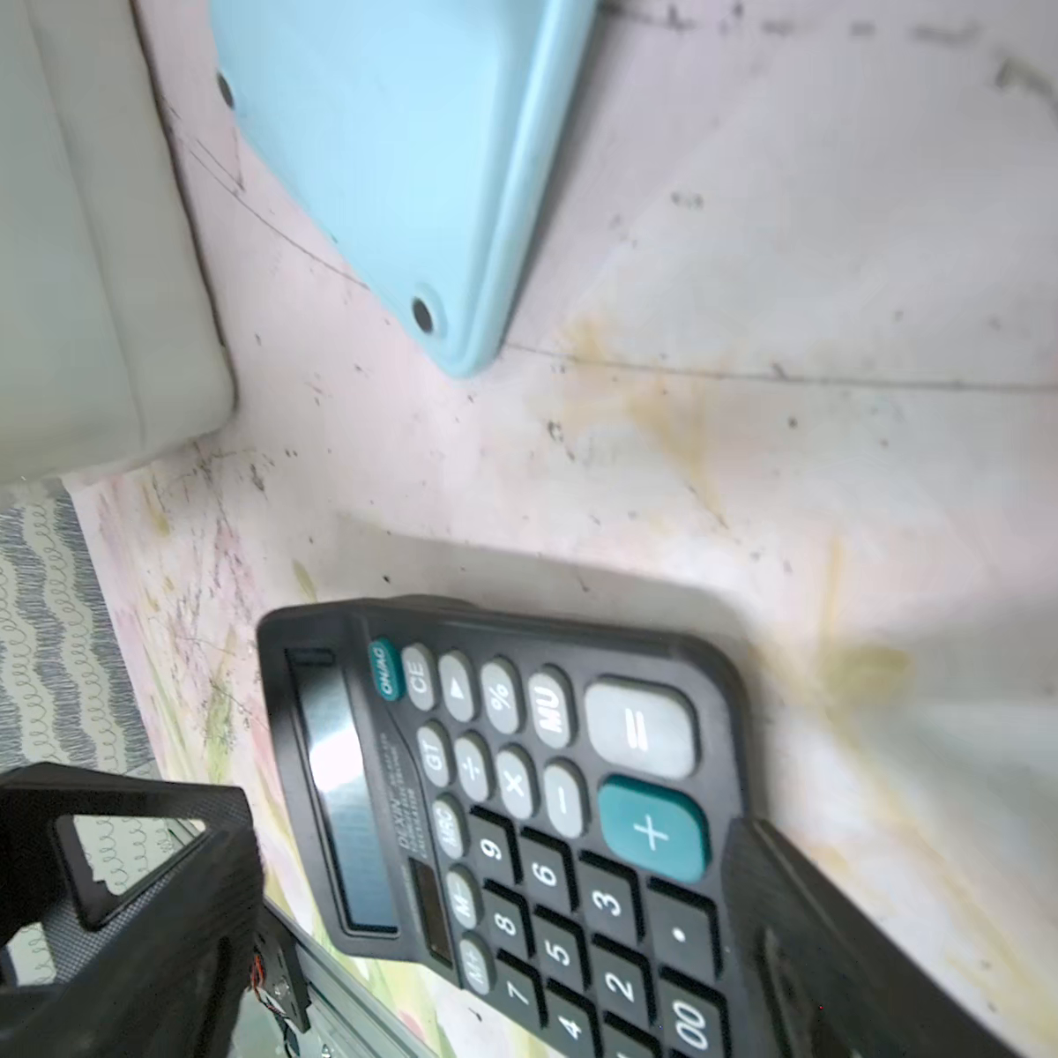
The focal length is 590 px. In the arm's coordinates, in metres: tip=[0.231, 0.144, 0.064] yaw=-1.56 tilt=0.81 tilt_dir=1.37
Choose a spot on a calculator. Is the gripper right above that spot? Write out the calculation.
Calculator: pixel (514, 769)
Where the gripper would land: (628, 741)
Error right in the image: about -0.027 m
Error up in the image: about -0.021 m
Image right, in the arm's axes = (cos(yaw), sin(yaw)) = (cos(-1.56), sin(-1.56)) = (0.011, -1.000)
Image up, in the arm's axes = (-sin(yaw), cos(yaw)) = (1.000, 0.011)
Move = error right * image right + error up * image up = -0.027 * (0.011, -1.000) + (-0.021) * (1.000, 0.011) = (-0.021, 0.027) m
New position = tip + move = (0.231, 0.144) + (-0.021, 0.027) = (0.210, 0.171) m
Length of the move = sqrt((-0.021)^2 + 0.027^2) = 0.034 m
Lined up (within 0.02 m)? 0.034 >= 0.02, so no
